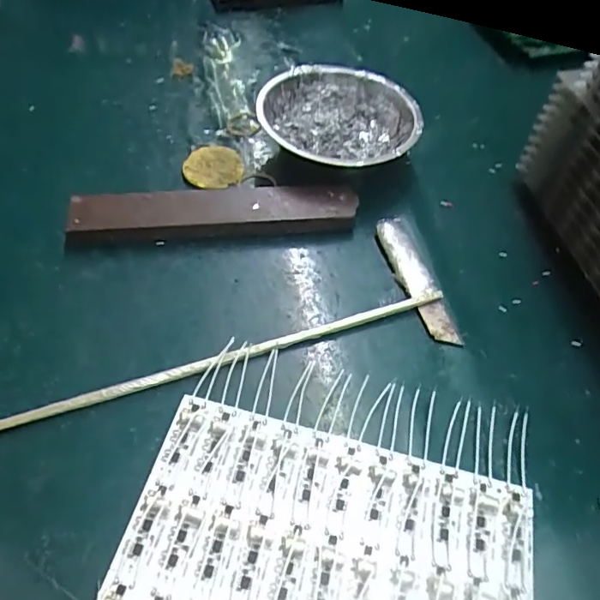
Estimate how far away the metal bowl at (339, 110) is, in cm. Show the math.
Edges: (255, 103), (423, 130)
Physical span ≈ 13.5 cm
Span in the image = √((423 − 255)² + (130 − 103)²) = 170 px
Focal length ≈ 510 px
Distance = focal length × physical span ÷ span in the image = 510 × 13.5 ÷ 170 = 40.5 cm
